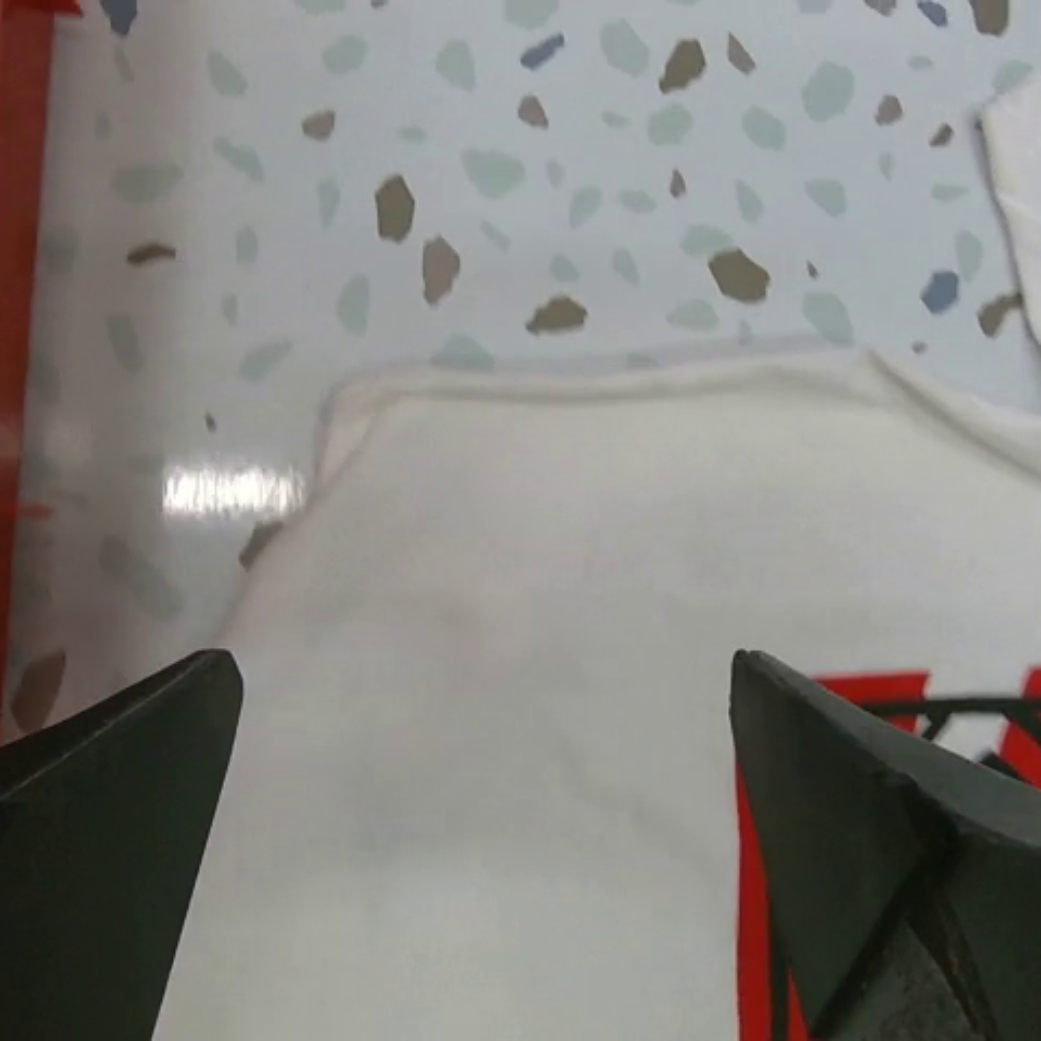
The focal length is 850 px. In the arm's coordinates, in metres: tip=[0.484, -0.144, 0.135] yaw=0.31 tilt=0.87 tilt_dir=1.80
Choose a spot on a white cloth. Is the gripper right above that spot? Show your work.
White cloth: pixel (473, 840)
Going straight down, the gripper lands at: (459, 614)
Offset right in the image ≈ 0.005 m
Offset up in the image ≈ -0.071 m
Image right, in the arm's axes = (cos(yaw), sin(yaw)) = (cos(0.31), sin(0.31)) = (0.952, 0.305)
Image up, in the arm's axes = (-sin(yaw), cos(yaw)) = (-0.305, 0.952)
Move = offset right × image right + offset up × image up = 0.005 × (0.952, 0.305) + (-0.071) × (-0.305, 0.952) = (0.026, -0.066) m
New position = tip + move = (0.484, -0.144) + (0.026, -0.066) = (0.510, -0.210) m
Length of the move = √(0.026² + (-0.066)²) = 0.071 m
Lined up (within 0.02 m)? 0.071 ≥ 0.02, so no
